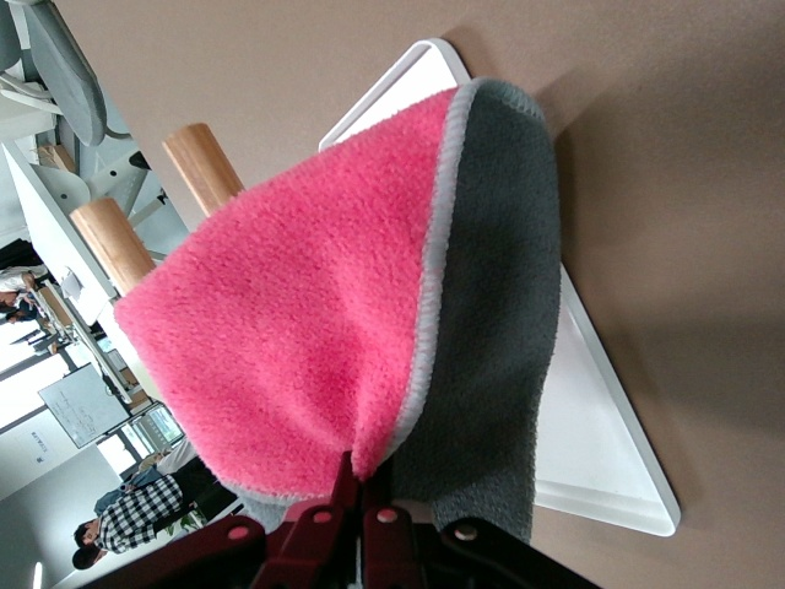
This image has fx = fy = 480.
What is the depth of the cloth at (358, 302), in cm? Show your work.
Real span ≈ 13.7 cm
Opposite edges: (132, 290), (559, 313)
Apparent span = √((559 − 132)² + (313 − 290)²) = 428 px
Distance from the camera = focal length × real span / apparent span = 480 × 13.7 / 428 = 15.4 cm
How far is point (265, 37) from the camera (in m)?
0.26
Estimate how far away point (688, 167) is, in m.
0.14
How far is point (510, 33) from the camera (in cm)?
16.3
